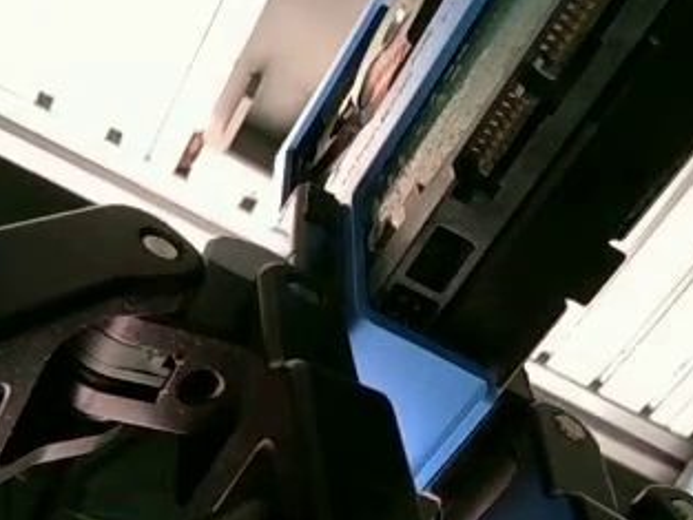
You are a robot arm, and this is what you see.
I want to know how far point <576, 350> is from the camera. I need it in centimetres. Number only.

52.9

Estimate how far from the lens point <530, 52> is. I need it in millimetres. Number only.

122

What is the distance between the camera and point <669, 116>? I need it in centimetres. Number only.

12.0

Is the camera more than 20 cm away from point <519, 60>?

No.

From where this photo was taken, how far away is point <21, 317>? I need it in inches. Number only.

3.4

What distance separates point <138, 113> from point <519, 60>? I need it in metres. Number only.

0.374

